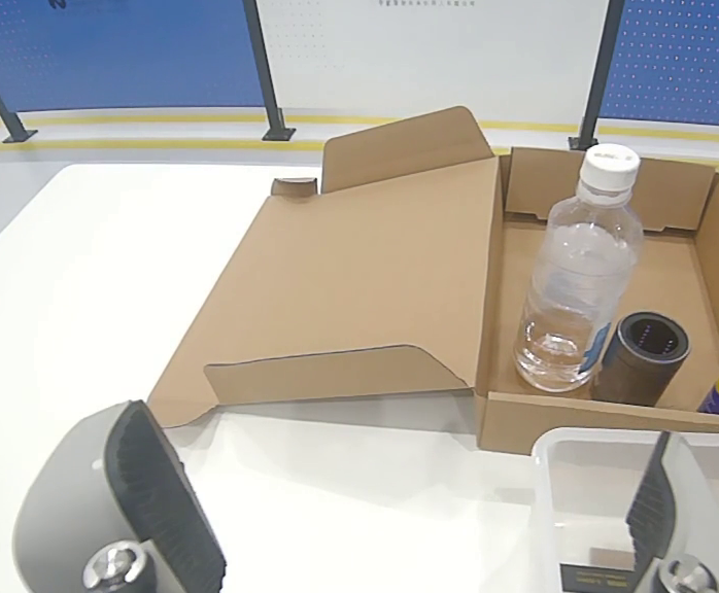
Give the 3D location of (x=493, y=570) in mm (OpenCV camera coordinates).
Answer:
(85, 172, 281)

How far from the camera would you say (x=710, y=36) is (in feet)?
6.712

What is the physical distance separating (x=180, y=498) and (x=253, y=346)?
1.053 feet

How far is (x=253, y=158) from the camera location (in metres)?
2.540

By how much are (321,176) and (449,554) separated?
17.40 inches

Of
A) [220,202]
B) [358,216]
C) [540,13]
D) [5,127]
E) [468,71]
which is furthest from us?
[5,127]

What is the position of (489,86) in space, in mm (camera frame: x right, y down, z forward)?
(588, -933, 2392)

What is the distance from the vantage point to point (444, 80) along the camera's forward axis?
242.9cm

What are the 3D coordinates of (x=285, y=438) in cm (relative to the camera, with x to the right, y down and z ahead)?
(-5.8, 10.8, 37.6)

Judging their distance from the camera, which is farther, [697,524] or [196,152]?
[196,152]

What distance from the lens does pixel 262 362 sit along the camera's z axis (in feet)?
1.109

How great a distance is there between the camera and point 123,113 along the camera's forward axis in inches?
113.27

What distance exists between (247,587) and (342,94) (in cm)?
254.3

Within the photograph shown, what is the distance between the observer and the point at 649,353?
316mm

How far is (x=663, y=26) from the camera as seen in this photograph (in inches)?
81.61

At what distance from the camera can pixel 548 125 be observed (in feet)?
7.990

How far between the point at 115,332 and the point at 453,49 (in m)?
2.241

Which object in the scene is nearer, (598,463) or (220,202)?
(598,463)

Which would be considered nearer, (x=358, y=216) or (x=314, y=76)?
(x=358, y=216)

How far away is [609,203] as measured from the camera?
0.283 metres

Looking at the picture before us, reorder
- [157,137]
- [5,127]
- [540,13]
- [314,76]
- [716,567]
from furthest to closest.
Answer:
1. [5,127]
2. [157,137]
3. [314,76]
4. [540,13]
5. [716,567]

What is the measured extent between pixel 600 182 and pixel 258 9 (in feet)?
8.178

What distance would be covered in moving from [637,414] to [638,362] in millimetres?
45
